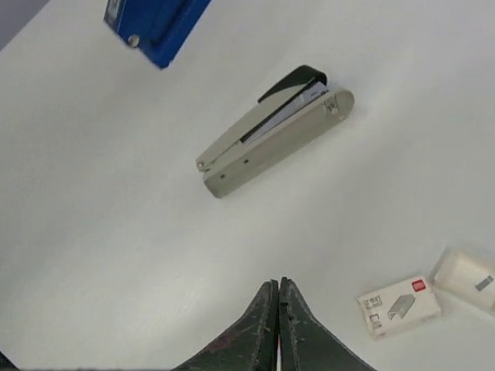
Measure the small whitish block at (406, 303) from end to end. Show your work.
Real size: about 5.3 cm
Endpoints: (365, 319), (434, 294)
Size in pixels = sqrt((434 - 365)^2 + (319 - 294)^2) = 73 px
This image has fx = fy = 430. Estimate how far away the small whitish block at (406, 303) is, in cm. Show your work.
Depth = focal length * real size / size in pixels = 430 * 5.3 / 73 = 31.2 cm
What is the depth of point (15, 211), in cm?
44.2
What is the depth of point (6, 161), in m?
0.474
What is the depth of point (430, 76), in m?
0.402
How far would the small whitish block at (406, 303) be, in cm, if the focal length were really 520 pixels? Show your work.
Depth = focal length * real size / size in pixels = 520 * 5.3 / 73 = 37.8 cm
